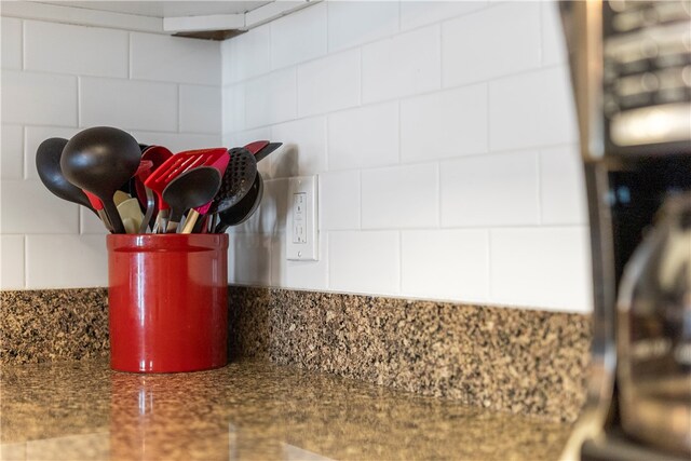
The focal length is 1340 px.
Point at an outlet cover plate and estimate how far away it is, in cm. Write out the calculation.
Position in the image: (302, 219)
Edges: (301, 260), (303, 176)
Span in pixels = sqrt((303 - 301)^2 + (260 - 176)^2) = 84 px
Physical span: about 11.3 cm
Depth = focal length * physical span / span in pixels = 1340 * 11.3 / 84 = 180.3 cm
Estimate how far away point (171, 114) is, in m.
1.976
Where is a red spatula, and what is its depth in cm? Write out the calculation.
Position in the image: (184, 166)
Edges: (150, 188), (225, 149)
Span in pixels = sqrt((225 - 150)^2 + (188 - 149)^2) = 85 px
Physical span: about 10.9 cm
Depth = focal length * physical span / span in pixels = 1340 * 10.9 / 85 = 171.8 cm
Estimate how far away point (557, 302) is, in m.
1.433
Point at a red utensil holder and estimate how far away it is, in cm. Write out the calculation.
Position in the image: (167, 301)
Edges: (167, 234), (167, 371)
Span in pixels = 371 - 234 = 137 px
Physical span: about 17.9 cm
Depth = focal length * physical span / span in pixels = 1340 * 17.9 / 137 = 175.1 cm
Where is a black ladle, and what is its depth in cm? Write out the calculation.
Position in the image: (102, 165)
Edges: (93, 127), (119, 232)
Span in pixels = sqrt((119 - 93)^2 + (232 - 127)^2) = 108 px
Physical span: about 13.6 cm
Depth = focal length * physical span / span in pixels = 1340 * 13.6 / 108 = 168.7 cm
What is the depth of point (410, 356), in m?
1.595
